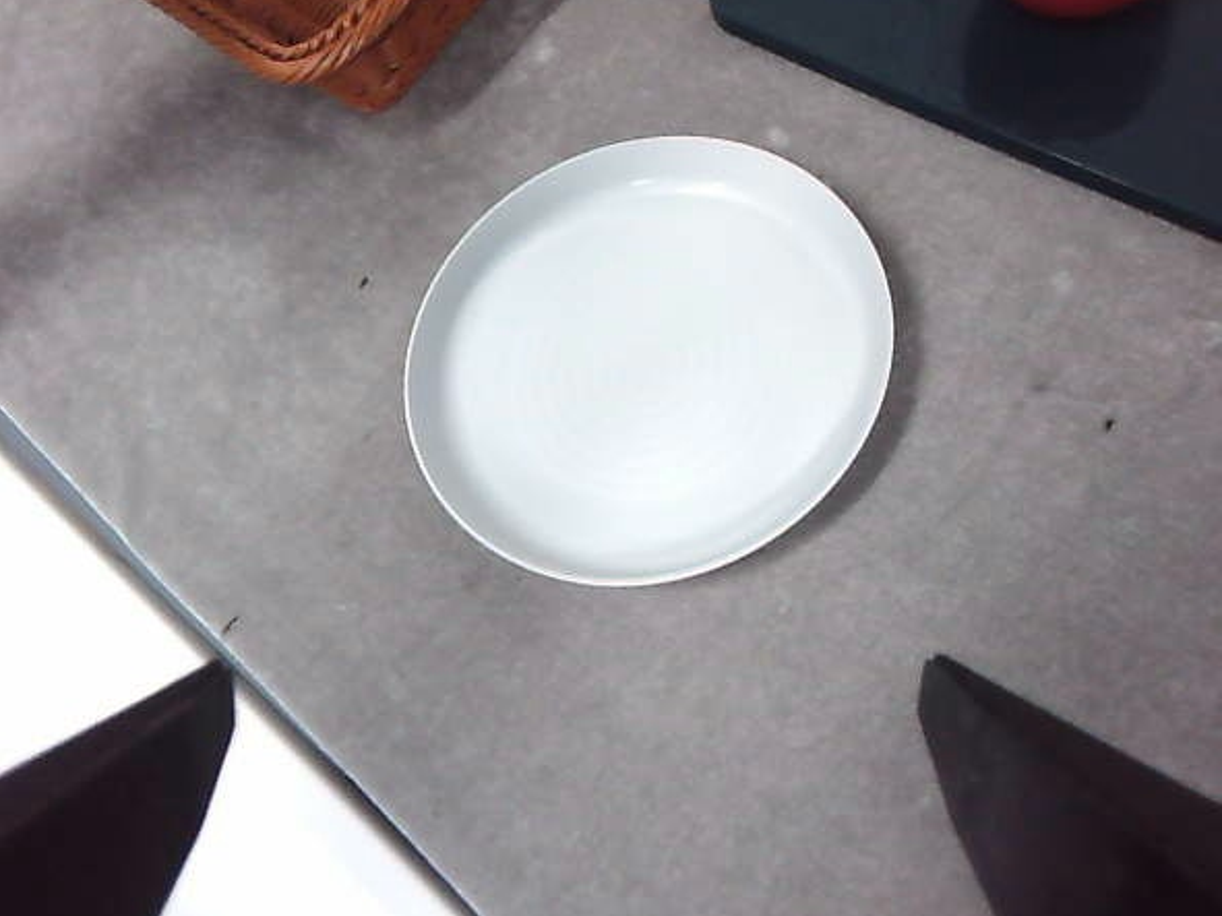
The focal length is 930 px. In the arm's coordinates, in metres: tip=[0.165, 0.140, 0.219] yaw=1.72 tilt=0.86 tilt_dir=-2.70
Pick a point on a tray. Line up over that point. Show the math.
Tray: pixel (974, 65)
Going straight down, the gripper lands at: (775, 820)
Gap right in the picture: about 0.102 m
Gap up in the picture: about 0.275 m
Picture right, in the arm's axes = (cos(yaw), sin(yaw)) = (cos(1.72), sin(1.72)) = (-0.149, 0.989)
Picture up, in the arm's axes = (-sin(yaw), cos(yaw)) = (-0.989, -0.149)
Move = gap right * picture right + gap up * picture up = 0.102 * (-0.149, 0.989) + 0.275 * (-0.989, -0.149) = (-0.287, 0.060) m
Goal = tip + move = (0.165, 0.140) + (-0.287, 0.060) = (-0.122, 0.200) m
Distance to move = sqrt((-0.287)^2 + 0.060^2) = 0.293 m
Already lined up (within 0.02 m)? 0.293 >= 0.02, so no
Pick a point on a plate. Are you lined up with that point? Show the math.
Plate: pixel (648, 356)
Going straight down, the gripper lands at: (775, 820)
Gap right in the picture: about -0.032 m
Gap up in the picture: about 0.168 m
Picture right, in the arm's axes = (cos(yaw), sin(yaw)) = (cos(1.72), sin(1.72)) = (-0.149, 0.989)
Picture up, in the arm's axes = (-sin(yaw), cos(yaw)) = (-0.989, -0.149)
Move = gap right * picture right + gap up * picture up = -0.032 * (-0.149, 0.989) + 0.168 * (-0.989, -0.149) = (-0.161, -0.057) m
Goal = tip + move = (0.165, 0.140) + (-0.161, -0.057) = (0.004, 0.083) m
Distance to move = sqrt((-0.161)^2 + (-0.057)^2) = 0.171 m
Lined up (within 0.02 m)? 0.171 >= 0.02, so no
